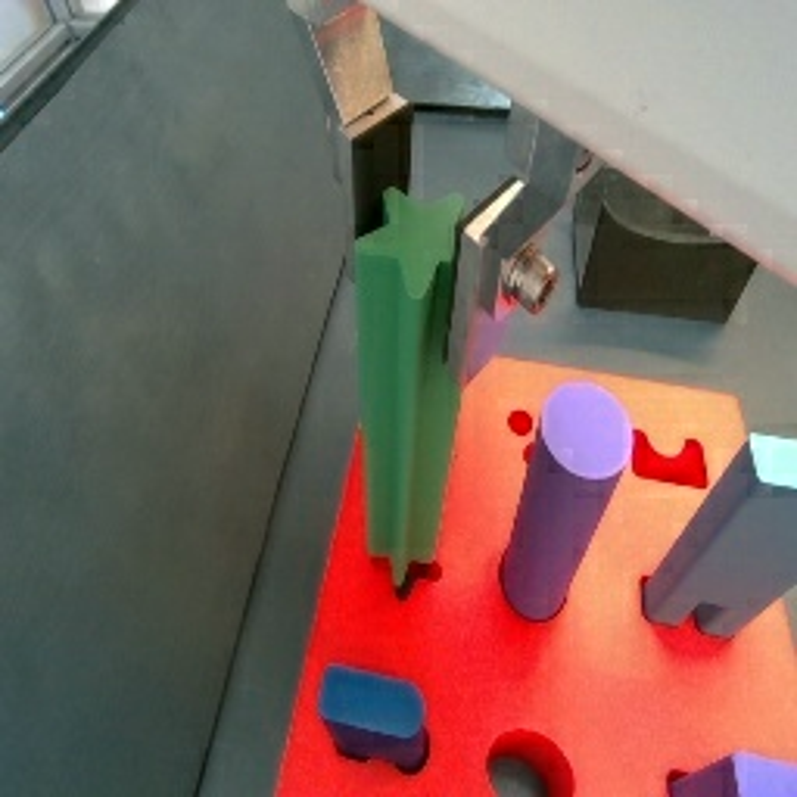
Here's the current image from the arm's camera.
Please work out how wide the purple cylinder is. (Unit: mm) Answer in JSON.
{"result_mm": 29}
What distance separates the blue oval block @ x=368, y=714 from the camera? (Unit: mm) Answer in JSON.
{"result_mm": 181}
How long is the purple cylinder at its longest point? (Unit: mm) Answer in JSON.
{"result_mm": 98}
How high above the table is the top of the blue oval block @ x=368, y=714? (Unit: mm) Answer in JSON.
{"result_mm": 100}
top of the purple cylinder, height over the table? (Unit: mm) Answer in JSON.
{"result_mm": 150}
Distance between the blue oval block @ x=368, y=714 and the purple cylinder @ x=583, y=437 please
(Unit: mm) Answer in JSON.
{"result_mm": 110}
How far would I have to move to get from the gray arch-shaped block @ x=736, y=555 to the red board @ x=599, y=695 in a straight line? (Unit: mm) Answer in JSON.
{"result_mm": 78}
